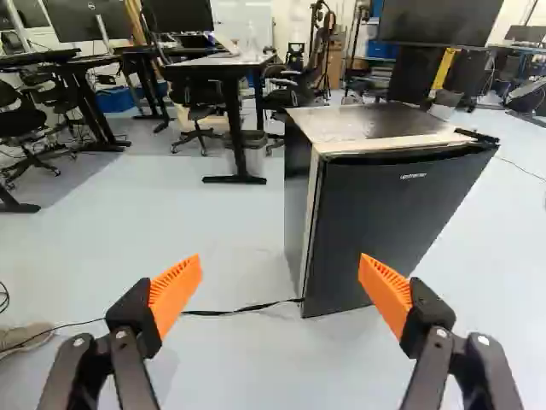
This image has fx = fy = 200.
Input: Please give distance of the dark fridge door at (384, 231) from the small pale label at (414, 175). (Unit: cm)
Output: roughly 19 centimetres
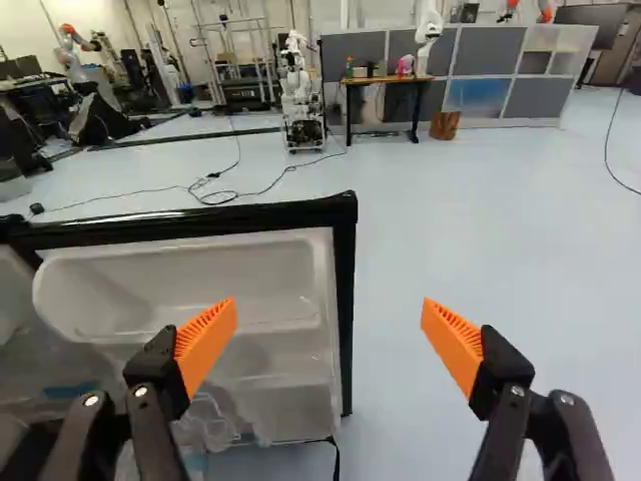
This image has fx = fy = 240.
Input: Please give distance of the pale floor at (421, 210) from the spot at pixel (225, 64). (Unit: cm)
Output: roughly 589 centimetres
